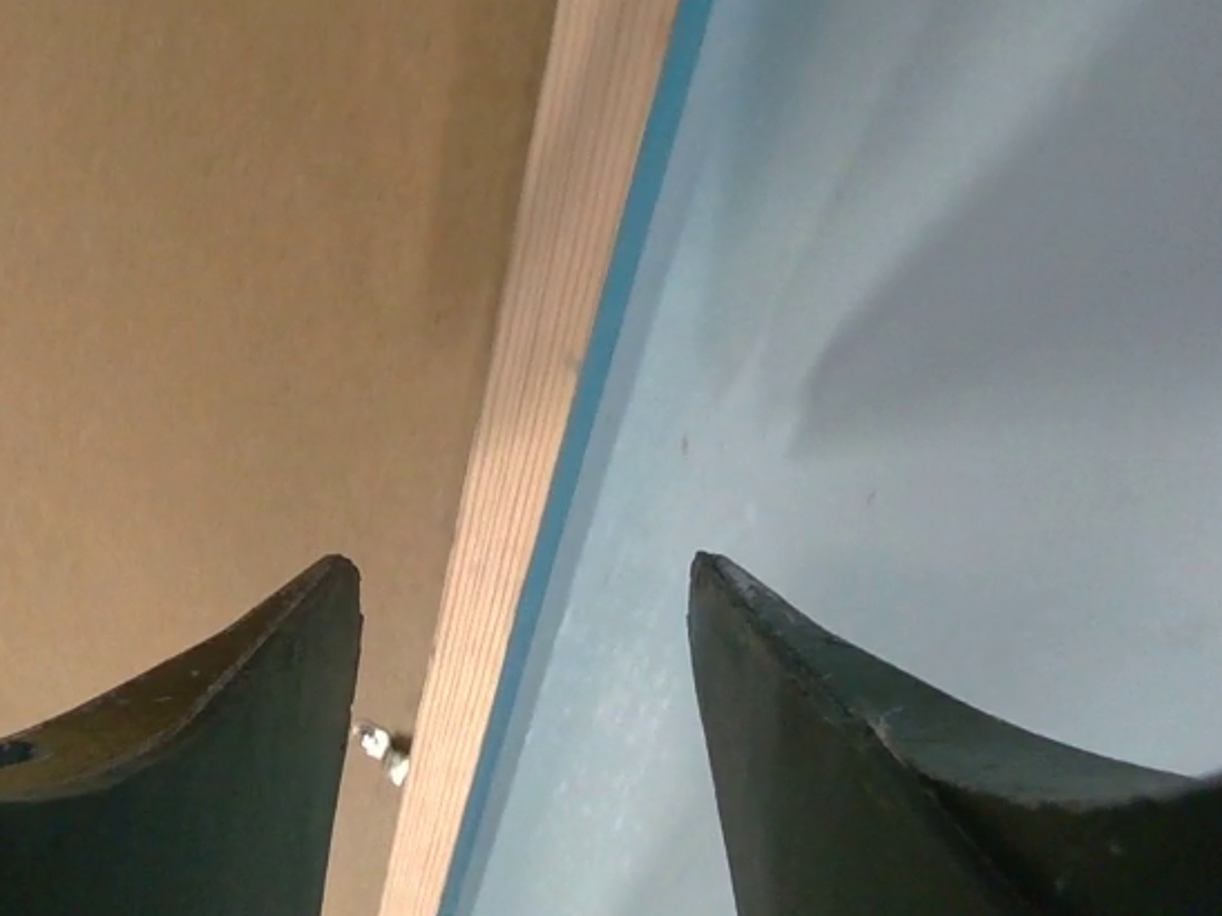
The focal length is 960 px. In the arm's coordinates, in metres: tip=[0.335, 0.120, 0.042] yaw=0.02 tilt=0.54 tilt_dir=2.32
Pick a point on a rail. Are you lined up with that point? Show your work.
Rail: pixel (579, 260)
Going straight down, the gripper lands at: (561, 517)
Error right in the picture: about 0.004 m
Error up in the picture: about 0.047 m
Picture right, in the arm's axes = (cos(yaw), sin(yaw)) = (cos(0.02), sin(0.02)) = (1.000, 0.020)
Picture up, in the arm's axes = (-sin(yaw), cos(yaw)) = (-0.020, 1.000)
Move = error right * picture right + error up * picture up = 0.004 * (1.000, 0.020) + 0.047 * (-0.020, 1.000) = (0.003, 0.047) m
Goal = tip + move = (0.335, 0.120) + (0.003, 0.047) = (0.338, 0.167) m
Length of the move = sqrt(0.003^2 + 0.047^2) = 0.047 m
Lined up (within 0.02 m)? 0.047 >= 0.02, so no
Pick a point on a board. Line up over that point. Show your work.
Board: pixel (63, 213)
Going straight down, the gripper lands at: (561, 517)
Error right in the picture: about -0.101 m
Error up in the picture: about 0.042 m
Picture right, in the arm's axes = (cos(yaw), sin(yaw)) = (cos(0.02), sin(0.02)) = (1.000, 0.020)
Picture up, in the arm's axes = (-sin(yaw), cos(yaw)) = (-0.020, 1.000)
Move = error right * picture right + error up * picture up = -0.101 * (1.000, 0.020) + 0.042 * (-0.020, 1.000) = (-0.102, 0.040) m
Goal = tip + move = (0.335, 0.120) + (-0.102, 0.040) = (0.233, 0.160) m
Length of the move = sqrt((-0.102)^2 + 0.040^2) = 0.110 m
Lined up to begin with (within 0.02 m)? 0.110 >= 0.02, so no
